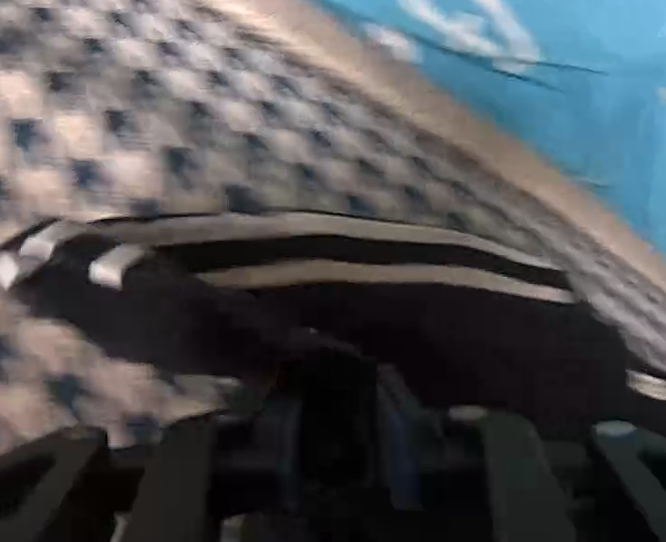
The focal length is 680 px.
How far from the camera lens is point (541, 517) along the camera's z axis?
2.84 inches

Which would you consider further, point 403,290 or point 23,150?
point 403,290

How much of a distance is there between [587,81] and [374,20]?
129mm

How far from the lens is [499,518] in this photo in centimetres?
7.2

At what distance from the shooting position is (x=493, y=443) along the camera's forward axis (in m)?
0.092

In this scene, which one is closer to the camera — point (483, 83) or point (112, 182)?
point (112, 182)

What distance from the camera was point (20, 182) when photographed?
195mm

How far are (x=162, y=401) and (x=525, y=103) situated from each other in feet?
0.869

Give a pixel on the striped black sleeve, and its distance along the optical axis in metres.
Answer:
(298, 274), 0.220 metres

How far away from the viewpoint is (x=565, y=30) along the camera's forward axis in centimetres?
33.6

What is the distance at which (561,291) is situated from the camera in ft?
1.013

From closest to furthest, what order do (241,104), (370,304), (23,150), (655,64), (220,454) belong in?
(220,454) < (23,150) < (370,304) < (241,104) < (655,64)

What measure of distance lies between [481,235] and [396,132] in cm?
6.5

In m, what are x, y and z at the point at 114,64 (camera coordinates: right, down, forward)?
(-0.085, -0.079, 0.243)

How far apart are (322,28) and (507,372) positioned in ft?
0.609

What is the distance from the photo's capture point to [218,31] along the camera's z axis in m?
0.287

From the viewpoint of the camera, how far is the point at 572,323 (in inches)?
11.86

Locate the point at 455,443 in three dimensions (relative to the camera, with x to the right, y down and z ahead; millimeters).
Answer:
(18, 26, 99)
